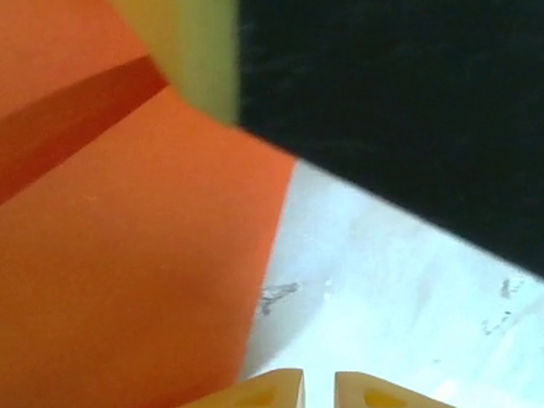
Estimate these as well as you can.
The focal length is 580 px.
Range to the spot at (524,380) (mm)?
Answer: 168 mm
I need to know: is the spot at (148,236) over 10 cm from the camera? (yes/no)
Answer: No
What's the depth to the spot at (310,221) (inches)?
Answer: 4.0 in
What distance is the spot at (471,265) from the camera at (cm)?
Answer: 13.5 cm
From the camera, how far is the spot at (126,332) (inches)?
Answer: 3.4 in
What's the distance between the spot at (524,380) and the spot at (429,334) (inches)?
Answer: 2.3 in
